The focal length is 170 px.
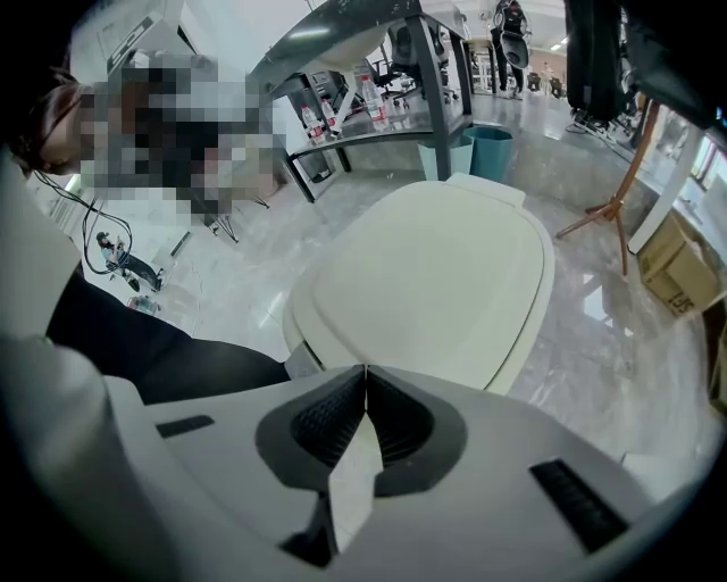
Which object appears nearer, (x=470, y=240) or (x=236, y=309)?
(x=470, y=240)

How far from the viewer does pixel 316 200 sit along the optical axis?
3.833 feet

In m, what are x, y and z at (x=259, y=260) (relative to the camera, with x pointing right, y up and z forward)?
(-0.701, 0.167, 1.014)

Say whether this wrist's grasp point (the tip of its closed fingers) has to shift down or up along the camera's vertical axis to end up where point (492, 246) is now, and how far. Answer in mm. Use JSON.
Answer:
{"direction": "up", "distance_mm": 91}

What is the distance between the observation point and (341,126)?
2.537 ft

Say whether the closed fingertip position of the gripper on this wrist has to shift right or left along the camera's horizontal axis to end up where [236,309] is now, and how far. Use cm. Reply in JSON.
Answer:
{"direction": "left", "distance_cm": 74.8}

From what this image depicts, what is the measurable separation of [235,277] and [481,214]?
135.1cm

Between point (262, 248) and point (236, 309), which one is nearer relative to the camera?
point (236, 309)

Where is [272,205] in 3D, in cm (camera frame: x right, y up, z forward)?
(-91.2, 78.4, 144.8)

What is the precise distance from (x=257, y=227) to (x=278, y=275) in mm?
776

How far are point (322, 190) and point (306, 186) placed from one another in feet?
0.70

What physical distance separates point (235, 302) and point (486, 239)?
3.890ft

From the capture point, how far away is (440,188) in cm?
19.4

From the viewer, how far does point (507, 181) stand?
0.68 meters

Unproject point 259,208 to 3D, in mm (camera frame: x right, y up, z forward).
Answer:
(-1120, 815, 1541)

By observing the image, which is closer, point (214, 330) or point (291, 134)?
point (214, 330)

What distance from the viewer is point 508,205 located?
152 mm

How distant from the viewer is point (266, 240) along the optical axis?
1.12 m

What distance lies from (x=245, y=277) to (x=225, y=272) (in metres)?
0.37

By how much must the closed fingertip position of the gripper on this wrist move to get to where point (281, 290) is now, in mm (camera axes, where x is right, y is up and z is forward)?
(-422, 33, 704)

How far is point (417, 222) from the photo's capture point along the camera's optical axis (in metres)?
0.17

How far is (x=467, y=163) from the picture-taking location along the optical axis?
20.88 inches

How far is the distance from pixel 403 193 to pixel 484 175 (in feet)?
2.41

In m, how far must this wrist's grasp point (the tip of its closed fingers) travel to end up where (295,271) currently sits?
0.83

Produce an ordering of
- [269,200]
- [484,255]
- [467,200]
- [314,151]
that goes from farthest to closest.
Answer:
[269,200] > [314,151] > [467,200] > [484,255]

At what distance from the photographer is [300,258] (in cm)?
88.0

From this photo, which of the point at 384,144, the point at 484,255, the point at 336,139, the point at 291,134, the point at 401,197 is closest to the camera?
the point at 484,255
